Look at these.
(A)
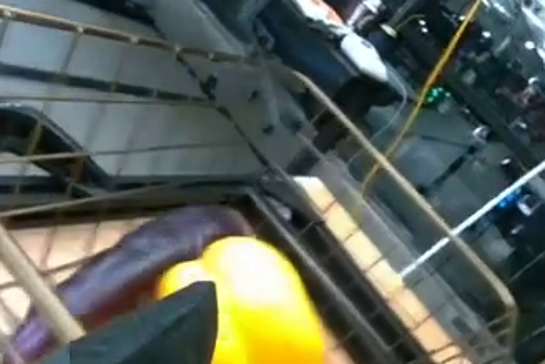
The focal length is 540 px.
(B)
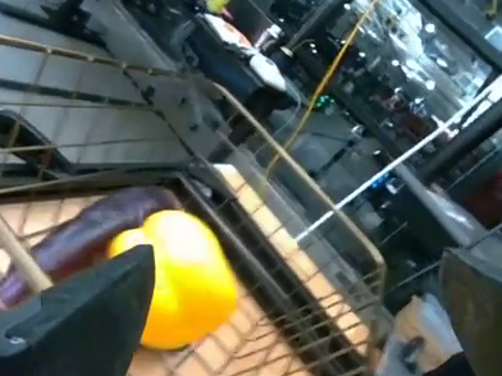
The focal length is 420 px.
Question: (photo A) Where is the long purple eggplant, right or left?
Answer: left

